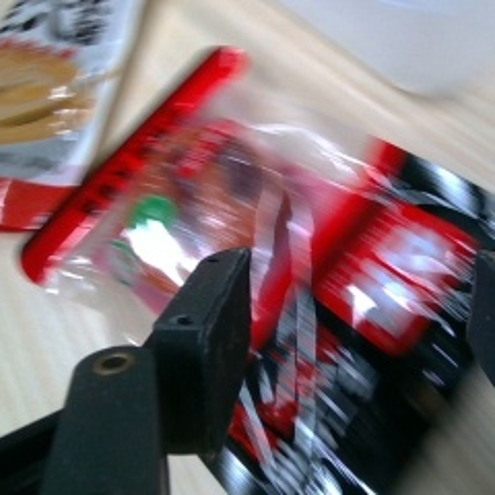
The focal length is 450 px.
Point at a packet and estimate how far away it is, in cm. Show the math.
Position in the image: (240, 170)
Edges: (109, 157), (446, 402)
Apparent span = √((446 − 109)² + (402 − 157)²) = 417 px
Real span ≈ 14.6 cm
Depth = focal length × real span / apparent span = 450 × 14.6 / 417 = 15.8 cm
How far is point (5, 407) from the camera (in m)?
0.164
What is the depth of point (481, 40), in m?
0.171
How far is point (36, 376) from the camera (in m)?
0.166
